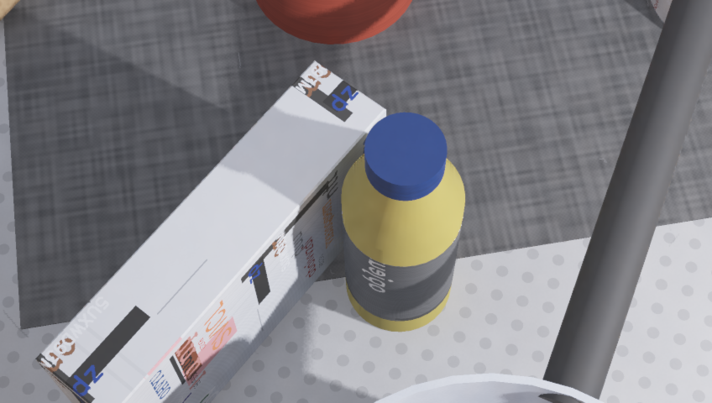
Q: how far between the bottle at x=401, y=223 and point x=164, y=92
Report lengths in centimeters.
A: Roughly 19.8 cm.
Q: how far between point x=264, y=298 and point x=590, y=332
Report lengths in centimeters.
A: Roughly 14.1 cm.
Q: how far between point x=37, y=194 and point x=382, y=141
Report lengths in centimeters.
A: Roughly 21.7 cm.
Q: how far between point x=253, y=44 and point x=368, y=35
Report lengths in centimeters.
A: Roughly 5.8 cm.
